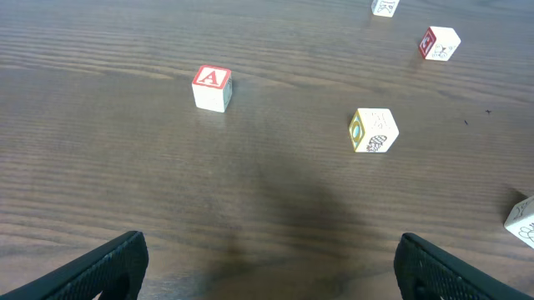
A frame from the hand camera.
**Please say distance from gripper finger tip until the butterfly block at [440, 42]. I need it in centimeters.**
35.3

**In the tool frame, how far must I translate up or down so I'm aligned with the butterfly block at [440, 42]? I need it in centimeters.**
4.6 up

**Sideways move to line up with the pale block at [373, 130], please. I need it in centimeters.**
8.9 right

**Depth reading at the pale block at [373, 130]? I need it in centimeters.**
23.0

